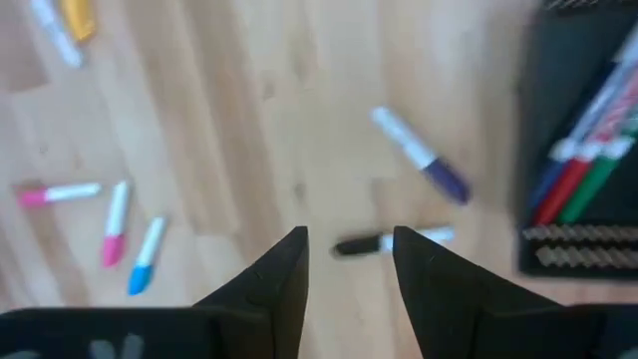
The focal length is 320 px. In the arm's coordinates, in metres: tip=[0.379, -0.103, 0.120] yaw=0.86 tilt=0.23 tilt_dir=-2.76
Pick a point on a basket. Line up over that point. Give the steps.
Basket: pixel (571, 150)
Where the gripper would land: (372, 163)
Offset right in the picture ≈ 0.117 m
Offset up in the picture ≈ 0.015 m
Picture right, in the arm's axes = (cos(yaw), sin(yaw)) = (cos(0.86), sin(0.86)) = (0.652, 0.758)
Picture up, in the arm's axes = (-sin(yaw), cos(yaw)) = (-0.758, 0.652)
Move = offset right × picture right + offset up × picture up = 0.117 × (0.652, 0.758) + 0.015 × (-0.758, 0.652) = (0.065, 0.098) m
New position = tip + move = (0.379, -0.103) + (0.065, 0.098) = (0.444, -0.005) m
Length of the move = √(0.065² + 0.098²) = 0.118 m
Already lined up (within 0.02 m)? 0.118 ≥ 0.02, so no
